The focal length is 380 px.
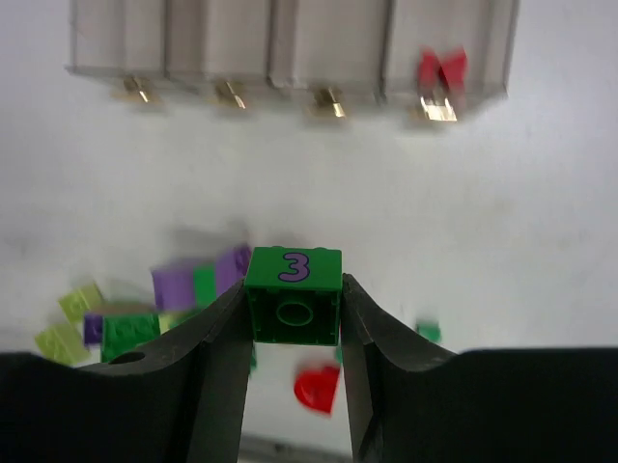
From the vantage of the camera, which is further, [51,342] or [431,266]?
[51,342]

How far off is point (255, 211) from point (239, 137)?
67 millimetres

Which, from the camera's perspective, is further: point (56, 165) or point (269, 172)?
point (56, 165)

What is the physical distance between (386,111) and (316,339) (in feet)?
0.76

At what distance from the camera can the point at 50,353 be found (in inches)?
15.55

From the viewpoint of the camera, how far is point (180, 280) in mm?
312

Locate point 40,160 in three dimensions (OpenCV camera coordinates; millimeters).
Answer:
(-274, -74, 381)

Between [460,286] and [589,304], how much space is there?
3.99 inches

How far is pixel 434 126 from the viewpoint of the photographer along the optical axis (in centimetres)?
30.8

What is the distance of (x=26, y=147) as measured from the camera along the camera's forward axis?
38.1cm

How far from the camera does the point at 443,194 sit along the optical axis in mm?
314

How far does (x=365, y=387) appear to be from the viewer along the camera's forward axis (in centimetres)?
7.4

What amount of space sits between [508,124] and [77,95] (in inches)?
15.24

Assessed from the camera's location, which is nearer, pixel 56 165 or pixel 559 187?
pixel 559 187

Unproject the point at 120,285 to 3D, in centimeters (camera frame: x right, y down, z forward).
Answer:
(-19.4, 5.3, 38.7)

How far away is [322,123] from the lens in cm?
32.4

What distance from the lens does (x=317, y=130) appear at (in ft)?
1.07

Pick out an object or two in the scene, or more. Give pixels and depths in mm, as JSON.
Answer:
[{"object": "legos", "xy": [184, 294], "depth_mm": 314}, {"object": "containers", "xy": [291, 43], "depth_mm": 317}]
